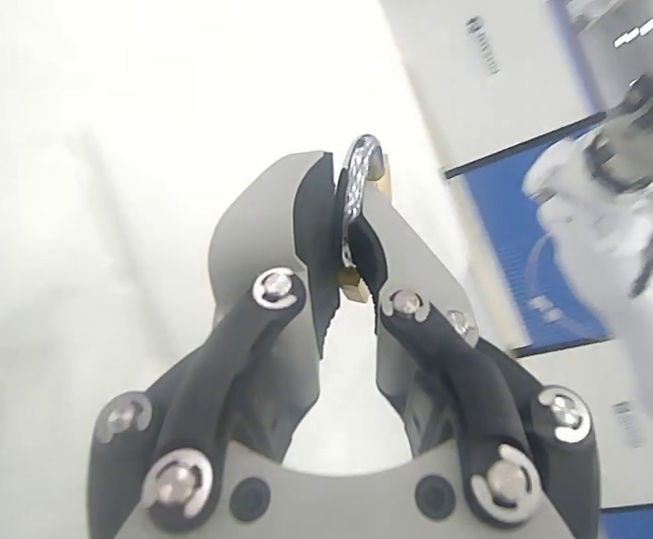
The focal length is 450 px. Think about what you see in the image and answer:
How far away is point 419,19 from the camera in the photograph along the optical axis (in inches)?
116.18

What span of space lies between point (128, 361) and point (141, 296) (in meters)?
0.028

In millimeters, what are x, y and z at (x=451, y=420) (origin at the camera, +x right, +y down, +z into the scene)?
(22, 26, 81)

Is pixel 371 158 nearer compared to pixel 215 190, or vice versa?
pixel 371 158

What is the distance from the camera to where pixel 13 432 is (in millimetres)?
155

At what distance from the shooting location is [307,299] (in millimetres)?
94

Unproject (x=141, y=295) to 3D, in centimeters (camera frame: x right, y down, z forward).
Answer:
(-8.1, 1.1, 20.4)

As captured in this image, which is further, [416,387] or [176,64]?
[176,64]

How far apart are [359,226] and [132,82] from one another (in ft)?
0.555

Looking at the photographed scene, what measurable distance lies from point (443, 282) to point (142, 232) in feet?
0.517

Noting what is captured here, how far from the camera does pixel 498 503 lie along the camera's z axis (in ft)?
0.218

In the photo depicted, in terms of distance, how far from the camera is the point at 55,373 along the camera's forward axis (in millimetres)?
169

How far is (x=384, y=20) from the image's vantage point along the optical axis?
68.0cm

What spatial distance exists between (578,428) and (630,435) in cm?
436.0

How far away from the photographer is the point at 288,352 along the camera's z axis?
93 mm

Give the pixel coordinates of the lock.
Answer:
[347,280]

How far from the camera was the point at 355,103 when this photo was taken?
1.557ft

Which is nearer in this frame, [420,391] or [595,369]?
[420,391]
